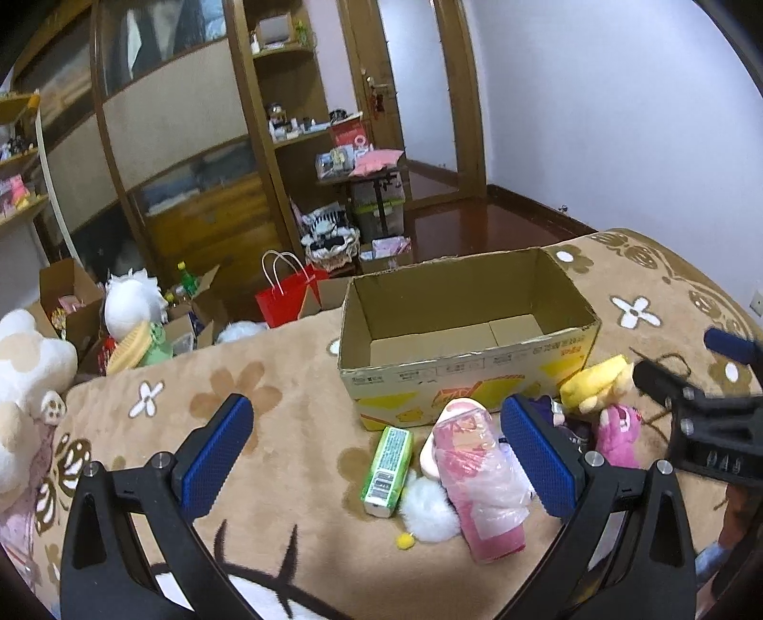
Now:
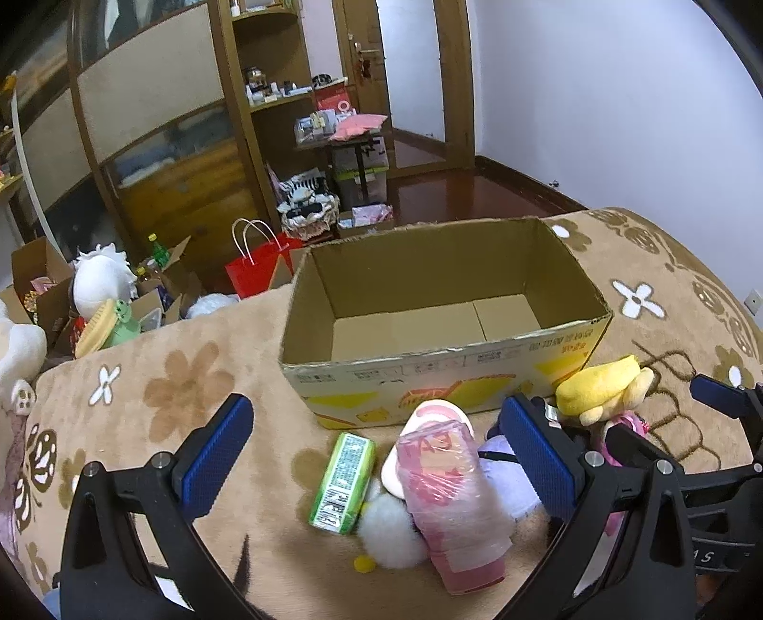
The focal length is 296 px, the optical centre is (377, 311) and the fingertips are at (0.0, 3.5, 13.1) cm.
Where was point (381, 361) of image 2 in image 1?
[421, 363]
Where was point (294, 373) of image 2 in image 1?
[352, 376]
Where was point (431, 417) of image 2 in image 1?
[458, 410]
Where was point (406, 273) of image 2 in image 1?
[432, 299]
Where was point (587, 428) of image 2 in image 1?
[587, 418]
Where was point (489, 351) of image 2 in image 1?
[502, 354]
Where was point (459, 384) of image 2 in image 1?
[480, 384]
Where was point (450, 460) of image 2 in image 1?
[476, 439]
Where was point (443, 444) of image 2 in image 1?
[470, 425]
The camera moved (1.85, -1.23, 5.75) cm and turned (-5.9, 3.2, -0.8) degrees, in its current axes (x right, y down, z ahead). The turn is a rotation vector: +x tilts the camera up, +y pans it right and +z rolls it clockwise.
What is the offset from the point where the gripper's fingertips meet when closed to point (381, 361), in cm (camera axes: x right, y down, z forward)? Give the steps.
In image 1: (421, 363)
Lens distortion: small
Without the rotation = (421, 363) rotated by (5.9, -3.2, 0.8) degrees = (403, 332)
Disparity in y = 332 - 361 = -29 px
Pixels from centre = 332 - 311 = 21 px
Depth = (focal length × move down - pixels from centre × move ahead) / disparity = (296 × (-1.23) - 21 × 5.75) / (-29) = (-364.08 - 120.75) / (-29) = -484.83 / (-29) = 16.7 cm
Right of the camera = (x - centre x) × depth / focal length = (381 - 377) × 16.7 / 296 = 0.2 cm
Down from the camera = (y - centre y) × depth / focal length = (361 - 311) × 16.7 / 296 = 2.8 cm
From the fingertips = (right, down, depth) - fingertips = (0.2, 2.8, 16.7) - (0.0, 3.5, 13.1) = (0.2, -0.7, 3.6) cm
Between the fingers? no
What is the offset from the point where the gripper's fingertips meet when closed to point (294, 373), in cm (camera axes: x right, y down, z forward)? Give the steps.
In image 1: (352, 376)
Lens distortion: small
Without the rotation = (352, 376) rotated by (5.9, -3.2, 0.8) degrees = (335, 344)
Disparity in x = 335 - 294 = 41 px
Pixels from centre = 335 - 377 = -42 px
Depth = (focal length × move right - pixels from centre × move ahead) / disparity = (296 × 1.85 - (-42) × 5.75) / 41 = (547.6 - (-241.5)) / 41 = 789.1 / 41 = 19.2 cm
Right of the camera ≈ -5.7 cm
Down from the camera ≈ 4.2 cm
From the fingertips = (right, down, depth) - fingertips = (-5.7, 4.2, 19.2) - (0.0, 3.5, 13.1) = (-5.7, 0.7, 6.1) cm
Between the fingers? no
